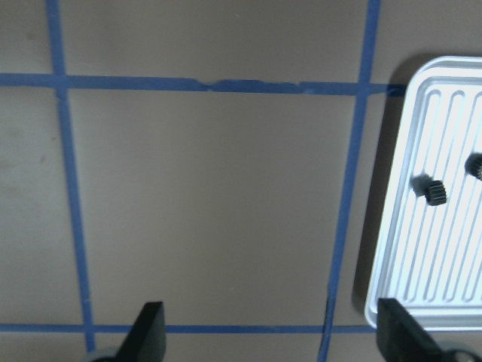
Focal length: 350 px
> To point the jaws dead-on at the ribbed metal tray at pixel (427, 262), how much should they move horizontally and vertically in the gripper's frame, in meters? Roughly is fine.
right by 0.17 / down by 0.04
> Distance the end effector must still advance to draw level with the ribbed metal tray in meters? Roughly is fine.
0.18
